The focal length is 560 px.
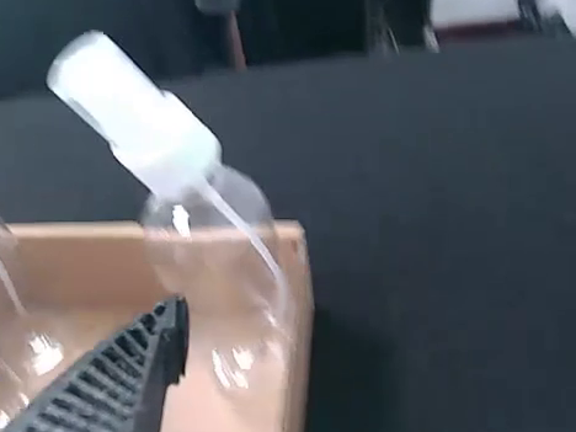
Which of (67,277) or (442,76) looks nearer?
(67,277)

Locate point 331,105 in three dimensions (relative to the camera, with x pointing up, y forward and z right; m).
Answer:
(0.070, 0.360, 0.028)

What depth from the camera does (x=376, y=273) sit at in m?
0.267

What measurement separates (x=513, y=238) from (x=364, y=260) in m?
0.068

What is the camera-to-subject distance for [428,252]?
271 mm

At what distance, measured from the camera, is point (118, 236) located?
0.778 feet

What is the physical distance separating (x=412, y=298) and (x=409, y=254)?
0.025 meters

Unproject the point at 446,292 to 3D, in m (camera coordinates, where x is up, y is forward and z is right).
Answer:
(-0.034, 0.255, 0.070)

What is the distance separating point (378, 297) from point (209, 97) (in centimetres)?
20.2

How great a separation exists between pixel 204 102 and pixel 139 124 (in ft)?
0.830

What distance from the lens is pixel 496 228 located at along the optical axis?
10.77 inches

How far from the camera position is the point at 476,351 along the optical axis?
0.234 meters

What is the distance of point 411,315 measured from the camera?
0.820 feet

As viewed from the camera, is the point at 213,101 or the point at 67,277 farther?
the point at 213,101

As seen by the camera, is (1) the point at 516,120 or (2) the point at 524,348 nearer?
(2) the point at 524,348

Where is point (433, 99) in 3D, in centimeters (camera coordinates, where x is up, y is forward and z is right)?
(7.0, 34.5, 8.7)

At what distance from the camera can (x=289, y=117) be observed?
360 millimetres

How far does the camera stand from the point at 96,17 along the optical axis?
27.40 inches

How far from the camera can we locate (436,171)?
1.000 ft

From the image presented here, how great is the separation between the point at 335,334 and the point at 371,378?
1.02 inches
